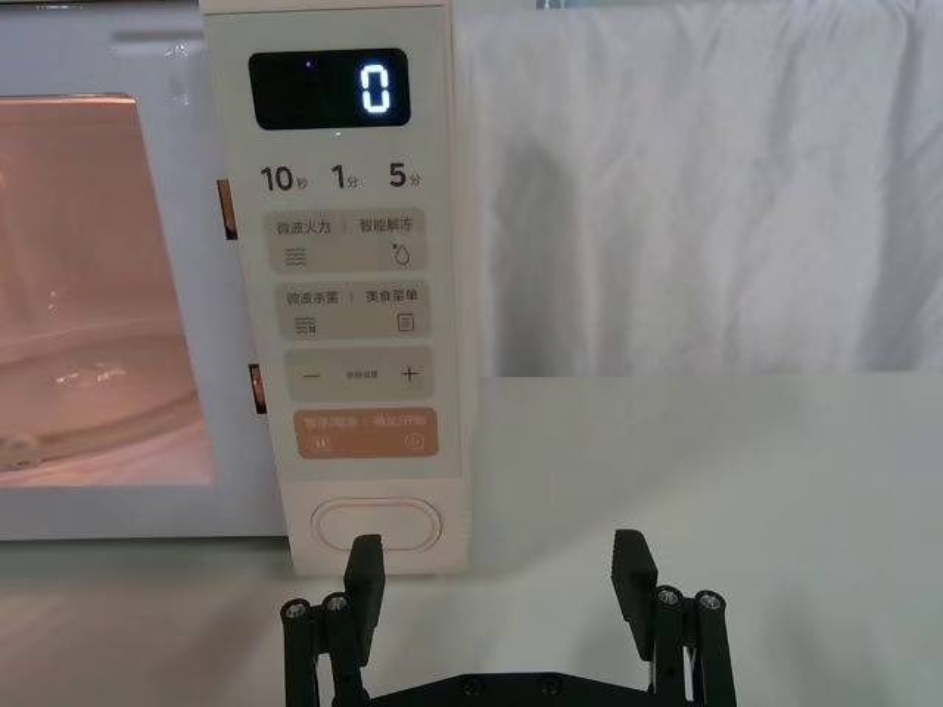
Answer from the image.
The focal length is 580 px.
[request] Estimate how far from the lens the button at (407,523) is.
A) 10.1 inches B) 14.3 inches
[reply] A)
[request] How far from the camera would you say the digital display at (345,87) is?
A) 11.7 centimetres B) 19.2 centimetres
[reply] B)
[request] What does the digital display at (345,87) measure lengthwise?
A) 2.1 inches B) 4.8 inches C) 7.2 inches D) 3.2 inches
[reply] A)
